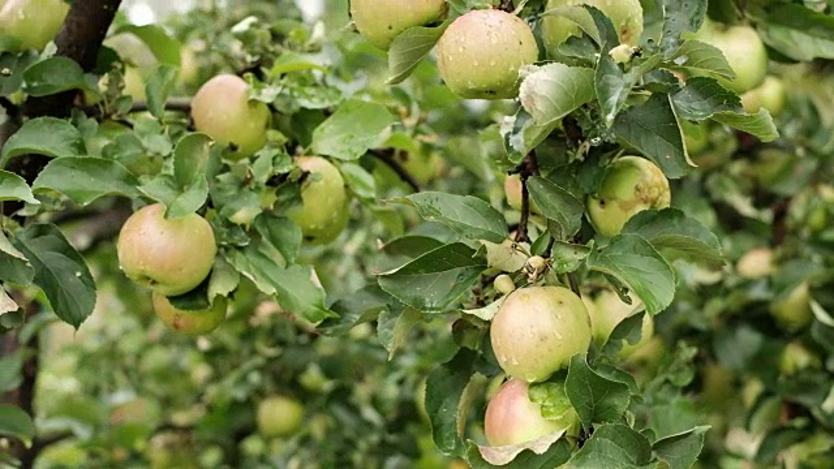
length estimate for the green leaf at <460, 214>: 7.7 cm.
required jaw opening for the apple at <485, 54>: 6.6 cm.
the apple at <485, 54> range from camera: 106.1 cm.
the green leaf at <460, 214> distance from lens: 110.1 cm.
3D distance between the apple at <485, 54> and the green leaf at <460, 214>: 11.1 cm.
